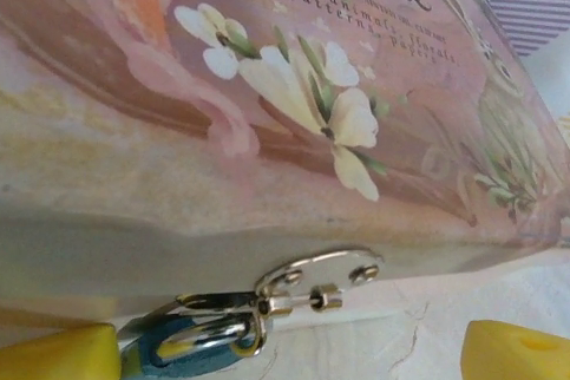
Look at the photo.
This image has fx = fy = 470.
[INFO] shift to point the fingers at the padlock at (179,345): 0.021 metres to the left / 0.004 metres up
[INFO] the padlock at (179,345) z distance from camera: 0.088 metres
